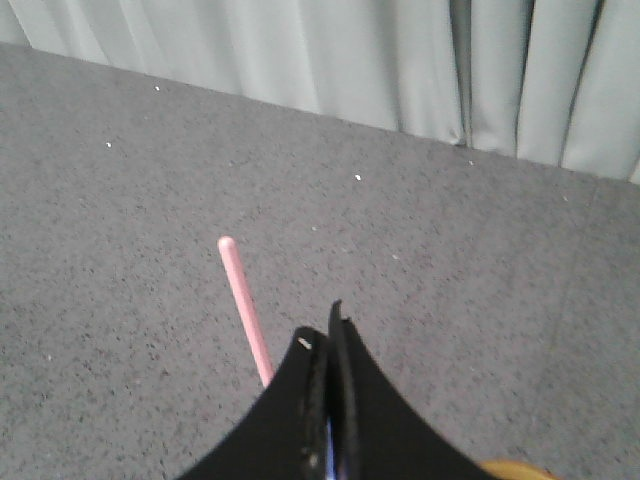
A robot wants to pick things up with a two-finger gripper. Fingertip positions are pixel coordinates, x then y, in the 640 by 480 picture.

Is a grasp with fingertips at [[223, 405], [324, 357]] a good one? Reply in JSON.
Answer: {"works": false, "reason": "misses"}

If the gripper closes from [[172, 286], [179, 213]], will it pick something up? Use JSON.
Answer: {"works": false, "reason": "misses"}

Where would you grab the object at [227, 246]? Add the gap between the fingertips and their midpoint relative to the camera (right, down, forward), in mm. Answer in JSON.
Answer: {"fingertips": [[198, 303], [281, 285]], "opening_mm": 44, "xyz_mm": [-40, 35, 260]}

